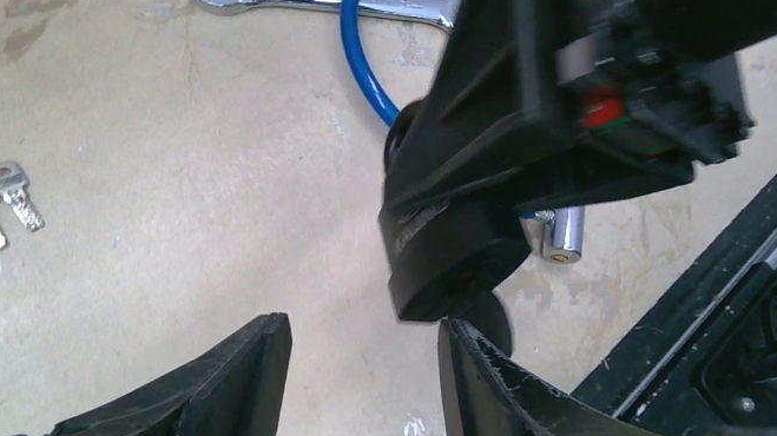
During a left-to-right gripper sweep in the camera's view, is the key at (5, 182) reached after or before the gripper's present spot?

Before.

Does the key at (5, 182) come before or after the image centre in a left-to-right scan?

Before.

